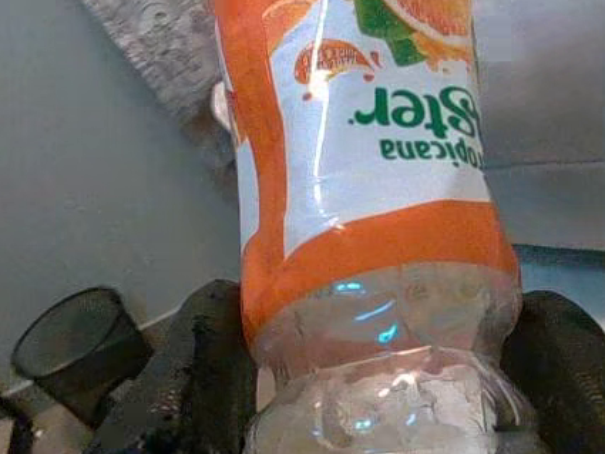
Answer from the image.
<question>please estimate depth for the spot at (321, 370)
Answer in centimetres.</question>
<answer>~7.3 cm.</answer>
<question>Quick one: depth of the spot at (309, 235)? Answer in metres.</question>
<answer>~0.075 m.</answer>
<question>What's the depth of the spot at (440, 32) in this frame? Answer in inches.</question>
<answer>~3.6 in.</answer>
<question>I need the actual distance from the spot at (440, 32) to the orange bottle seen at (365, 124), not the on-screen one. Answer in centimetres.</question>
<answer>~2.4 cm.</answer>
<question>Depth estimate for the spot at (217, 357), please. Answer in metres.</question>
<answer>~0.078 m.</answer>
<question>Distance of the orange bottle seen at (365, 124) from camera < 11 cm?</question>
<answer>Yes.</answer>
